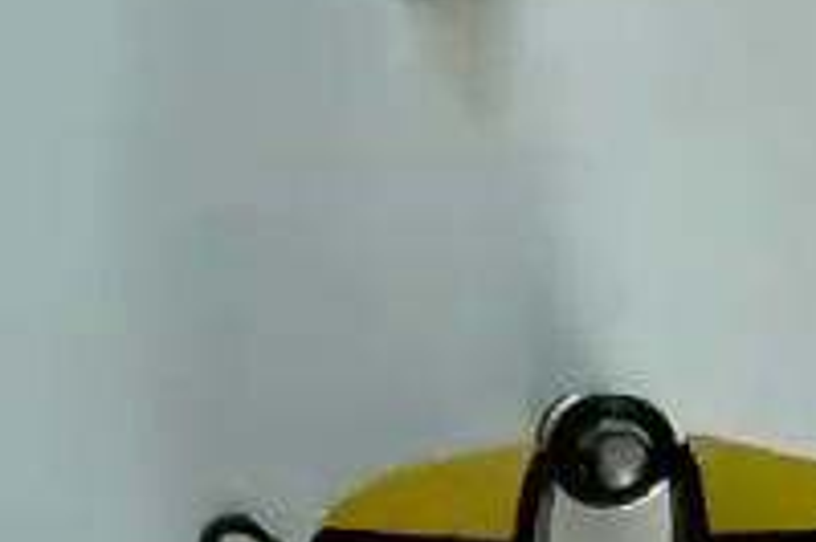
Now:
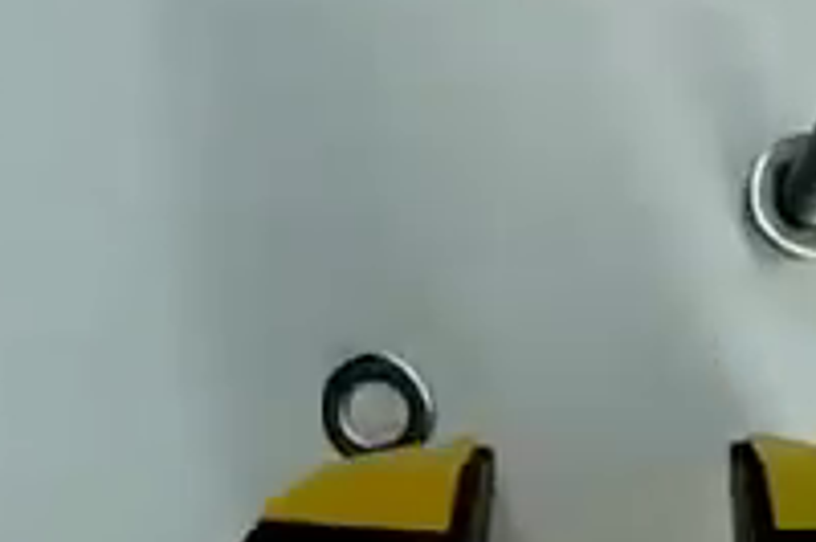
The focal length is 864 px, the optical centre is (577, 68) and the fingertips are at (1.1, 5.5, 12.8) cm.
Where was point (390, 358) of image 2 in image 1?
[255, 518]
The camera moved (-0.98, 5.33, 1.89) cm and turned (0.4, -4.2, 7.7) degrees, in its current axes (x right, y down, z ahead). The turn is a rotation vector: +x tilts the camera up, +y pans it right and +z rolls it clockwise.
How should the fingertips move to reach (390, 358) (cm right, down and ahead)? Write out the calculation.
Same point in image 1: (255, 518)
Lens distortion: too large to triangulate
Estimated depth ≈ 13.5 cm
Right of the camera ≈ -3.1 cm
Down from the camera ≈ 4.8 cm
Offset = (right, down, depth) − fingertips = (-3.1, 4.8, 13.5) − (1.1, 5.5, 12.8) = (-4.2, -0.7, 0.7) cm
Between the fingers? maybe
